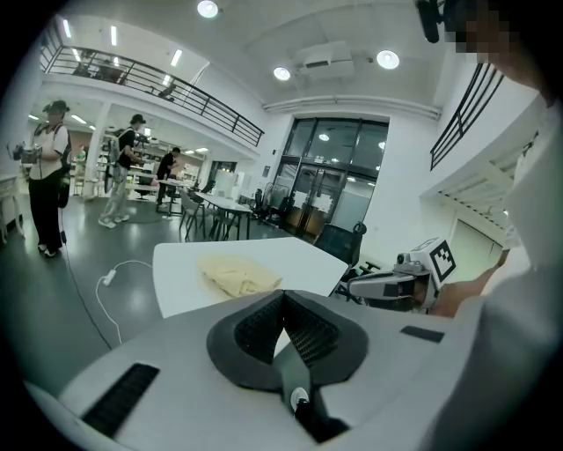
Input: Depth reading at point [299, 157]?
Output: Estimated at 4.56 meters.
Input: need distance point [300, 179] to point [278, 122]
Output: Roughly 2.79 meters in a straight line.
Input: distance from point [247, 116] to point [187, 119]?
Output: My estimate is 2.45 meters.
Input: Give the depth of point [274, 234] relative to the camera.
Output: Looks like 4.09 meters.
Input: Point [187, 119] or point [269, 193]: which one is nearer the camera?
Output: Going with point [187, 119].
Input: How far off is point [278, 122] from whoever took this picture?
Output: Approximately 4.79 meters.
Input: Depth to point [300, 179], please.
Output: Around 4.60 meters.
